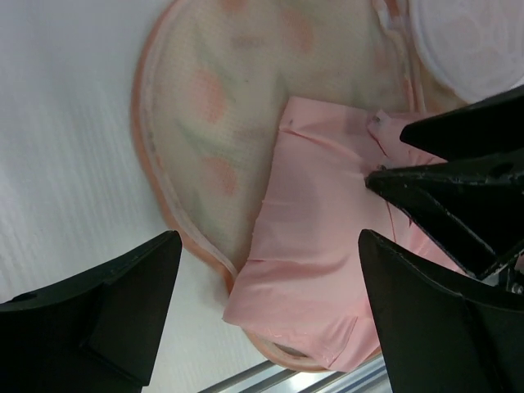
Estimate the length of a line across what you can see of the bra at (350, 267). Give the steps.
Physical span: about 20.4 cm
Opposite edges: (321, 366), (397, 114)
Apparent span = sqrt((397 - 321)^2 + (366 - 114)^2) = 263 px
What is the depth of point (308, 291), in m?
0.203
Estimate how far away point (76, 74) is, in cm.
15.3
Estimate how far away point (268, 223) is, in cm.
19.6
